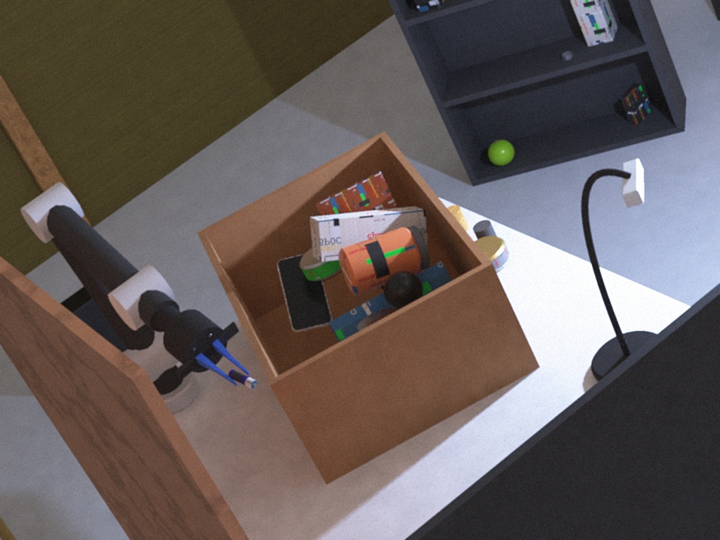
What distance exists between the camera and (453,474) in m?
2.715

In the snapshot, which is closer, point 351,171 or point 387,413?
point 387,413

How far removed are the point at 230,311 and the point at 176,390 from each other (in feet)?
5.618

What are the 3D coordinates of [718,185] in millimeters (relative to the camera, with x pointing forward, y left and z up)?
(4395, -911, 215)

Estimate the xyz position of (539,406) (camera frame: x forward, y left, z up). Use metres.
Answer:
(2.764, -0.287, -0.218)

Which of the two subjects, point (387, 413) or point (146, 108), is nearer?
point (387, 413)

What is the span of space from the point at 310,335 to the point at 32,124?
8.337ft

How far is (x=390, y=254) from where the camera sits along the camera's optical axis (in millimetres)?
2926

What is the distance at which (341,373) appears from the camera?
274.7cm

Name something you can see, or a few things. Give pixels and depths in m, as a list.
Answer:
- box (360, 228): 2.999 m
- battery (242, 379): 2.690 m

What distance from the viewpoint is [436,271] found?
9.731 ft

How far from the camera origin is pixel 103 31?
5.538m

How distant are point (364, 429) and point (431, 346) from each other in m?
0.176

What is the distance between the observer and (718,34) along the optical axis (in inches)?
197.74

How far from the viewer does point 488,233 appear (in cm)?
318.8

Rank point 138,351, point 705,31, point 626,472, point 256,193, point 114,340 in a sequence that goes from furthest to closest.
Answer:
point 256,193
point 705,31
point 114,340
point 138,351
point 626,472

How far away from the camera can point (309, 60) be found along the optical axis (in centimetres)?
595.8

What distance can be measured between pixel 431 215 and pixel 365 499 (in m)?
0.589
